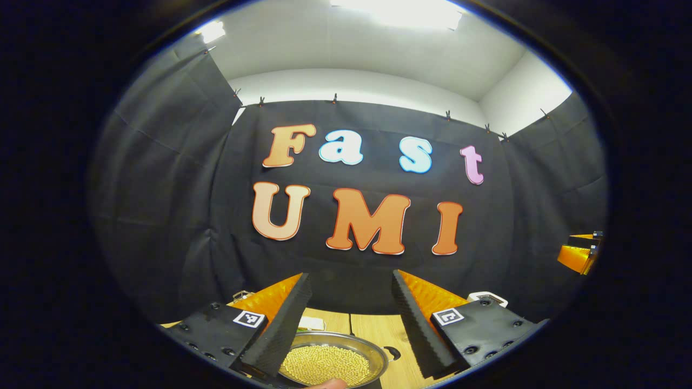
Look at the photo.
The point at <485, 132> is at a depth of 82 cm.
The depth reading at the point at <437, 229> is 74 cm.
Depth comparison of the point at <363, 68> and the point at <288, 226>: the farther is the point at <363, 68>.
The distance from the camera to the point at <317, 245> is 78 cm.
